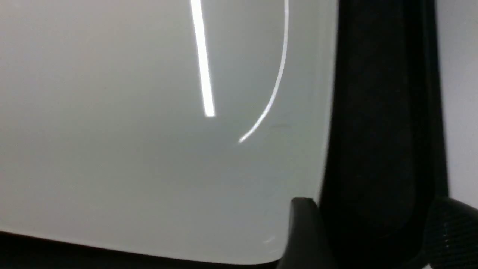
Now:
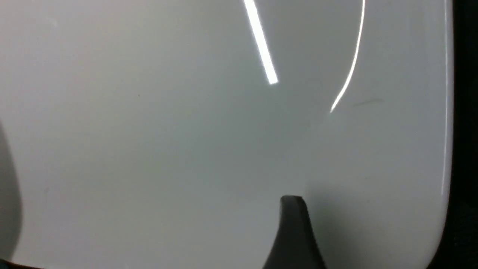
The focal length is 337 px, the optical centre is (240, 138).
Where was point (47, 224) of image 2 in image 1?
out of view
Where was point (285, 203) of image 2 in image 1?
on the gripper
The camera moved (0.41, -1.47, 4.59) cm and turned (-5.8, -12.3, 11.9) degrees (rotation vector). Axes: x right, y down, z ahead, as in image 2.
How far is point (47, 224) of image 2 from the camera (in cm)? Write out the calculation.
In image 1: out of view, so can't triangulate
Estimated depth ≈ 20.1 cm
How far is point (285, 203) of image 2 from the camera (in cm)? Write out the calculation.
In image 1: it moves with the camera, so can't triangulate
Estimated depth ≈ 10.9 cm
